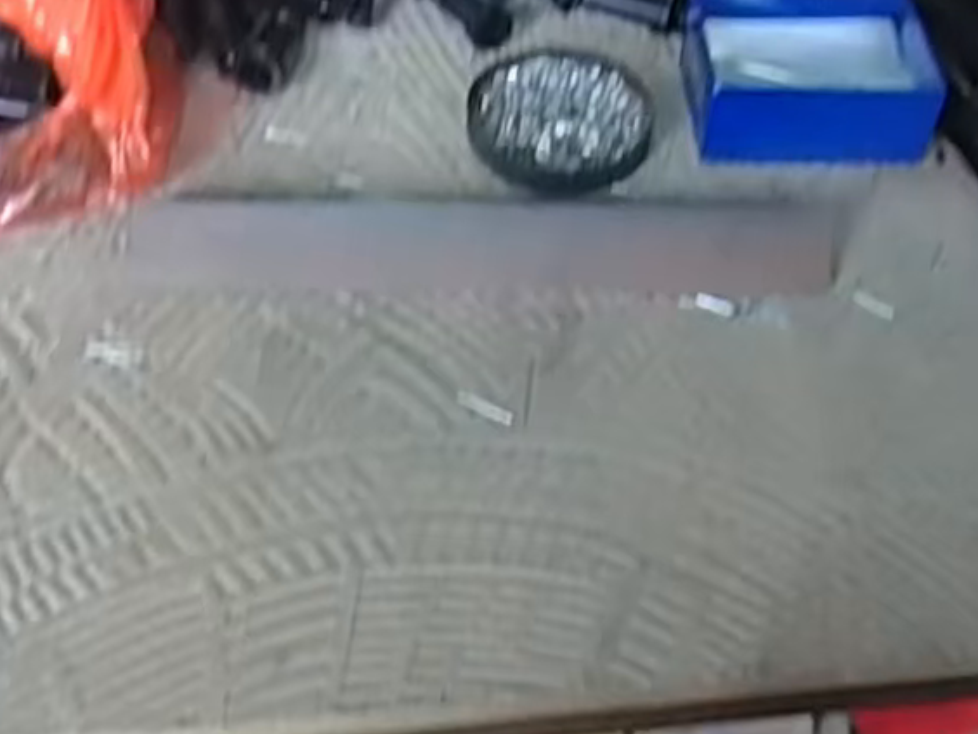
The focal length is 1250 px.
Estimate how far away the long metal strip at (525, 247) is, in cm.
51.5
